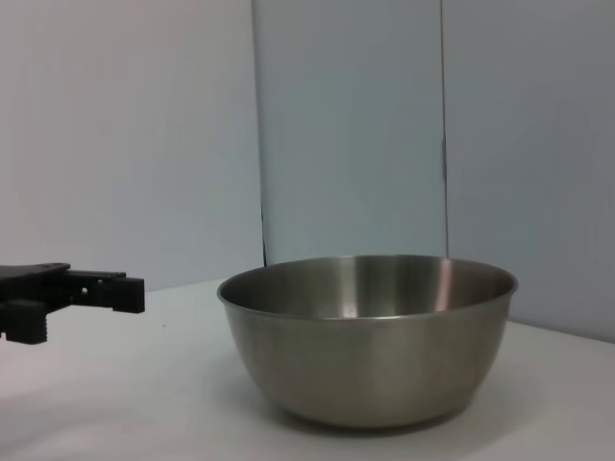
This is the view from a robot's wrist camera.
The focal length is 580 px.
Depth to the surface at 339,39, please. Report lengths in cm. I'd say 79.1cm.
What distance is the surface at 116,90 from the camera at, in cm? The depth is 81.9cm.
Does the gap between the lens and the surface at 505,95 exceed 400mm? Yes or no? yes
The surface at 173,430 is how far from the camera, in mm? 413mm from the camera.
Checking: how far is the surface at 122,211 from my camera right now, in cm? Close to 83.8cm.
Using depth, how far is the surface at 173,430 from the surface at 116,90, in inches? 21.9in or so.
